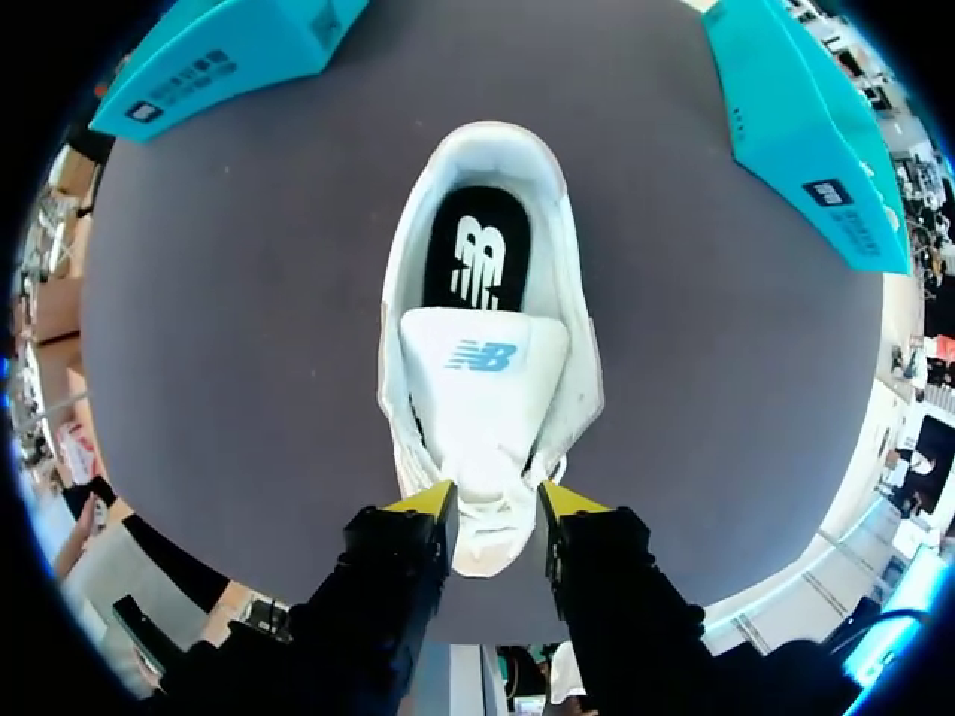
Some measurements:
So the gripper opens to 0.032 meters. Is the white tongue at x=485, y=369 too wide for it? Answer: yes
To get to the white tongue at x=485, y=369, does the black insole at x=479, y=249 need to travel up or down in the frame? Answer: down
